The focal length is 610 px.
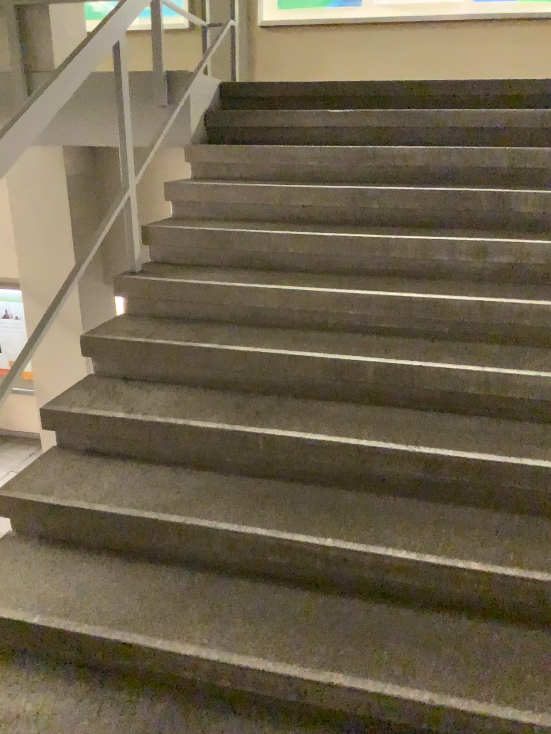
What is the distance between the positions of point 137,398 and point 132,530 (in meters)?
0.51

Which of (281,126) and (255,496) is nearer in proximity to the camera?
(255,496)

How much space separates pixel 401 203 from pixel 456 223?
0.85 feet

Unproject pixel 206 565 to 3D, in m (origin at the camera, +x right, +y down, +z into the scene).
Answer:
(-0.20, 0.59, 1.75)

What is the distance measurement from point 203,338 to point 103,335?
1.22 feet

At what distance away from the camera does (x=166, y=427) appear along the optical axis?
1.95 meters

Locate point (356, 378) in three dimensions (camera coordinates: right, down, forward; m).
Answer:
(0.28, 0.07, 2.06)

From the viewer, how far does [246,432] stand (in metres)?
1.88

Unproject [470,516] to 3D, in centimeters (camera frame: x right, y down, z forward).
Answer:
(56, 45, 173)

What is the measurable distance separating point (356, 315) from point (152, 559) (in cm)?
112

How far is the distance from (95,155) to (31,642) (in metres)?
2.75

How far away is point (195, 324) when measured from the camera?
2.38 m

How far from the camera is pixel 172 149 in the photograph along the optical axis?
11.2 feet

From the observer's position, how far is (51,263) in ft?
11.4

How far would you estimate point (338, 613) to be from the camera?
5.20 feet

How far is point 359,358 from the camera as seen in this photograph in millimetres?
2068

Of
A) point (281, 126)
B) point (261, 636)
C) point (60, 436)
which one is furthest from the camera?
point (281, 126)

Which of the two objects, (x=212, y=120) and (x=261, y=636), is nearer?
(x=261, y=636)

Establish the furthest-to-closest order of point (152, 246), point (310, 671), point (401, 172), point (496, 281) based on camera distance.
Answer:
point (401, 172)
point (152, 246)
point (496, 281)
point (310, 671)

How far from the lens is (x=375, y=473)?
1843mm

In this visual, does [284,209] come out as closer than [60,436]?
No

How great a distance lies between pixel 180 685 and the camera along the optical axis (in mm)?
1566

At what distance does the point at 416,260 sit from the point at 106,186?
2.04 meters
